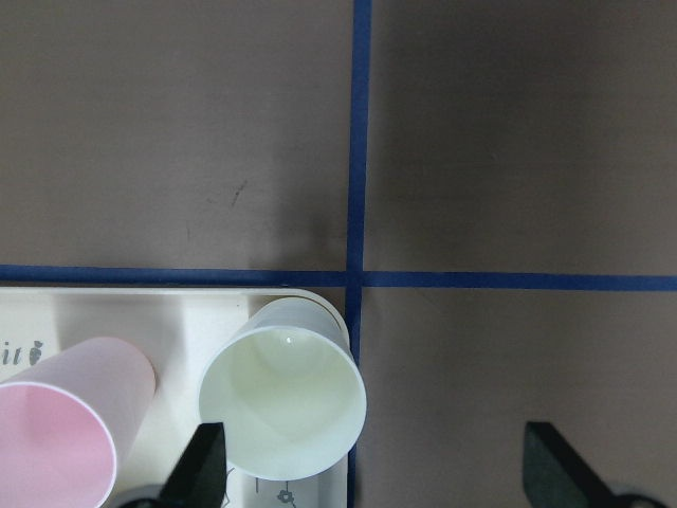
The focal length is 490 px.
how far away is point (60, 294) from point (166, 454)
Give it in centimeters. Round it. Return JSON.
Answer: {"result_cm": 12}
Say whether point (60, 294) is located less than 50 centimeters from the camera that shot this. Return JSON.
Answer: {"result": true}
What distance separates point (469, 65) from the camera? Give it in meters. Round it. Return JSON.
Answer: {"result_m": 0.28}
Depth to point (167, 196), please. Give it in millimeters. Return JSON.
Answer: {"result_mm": 285}
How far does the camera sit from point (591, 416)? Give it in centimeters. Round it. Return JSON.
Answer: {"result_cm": 32}
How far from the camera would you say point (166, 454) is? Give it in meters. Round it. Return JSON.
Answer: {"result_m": 0.32}
